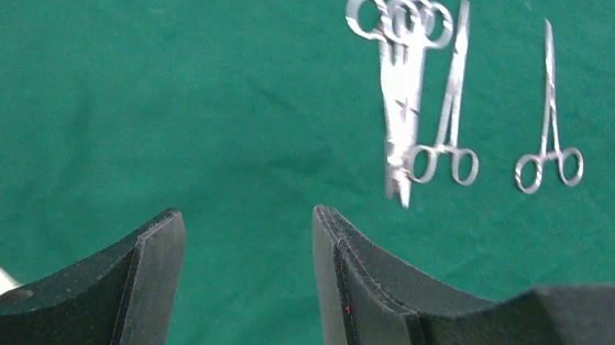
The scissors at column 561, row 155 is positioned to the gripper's right.
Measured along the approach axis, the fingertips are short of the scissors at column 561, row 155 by 14 cm.
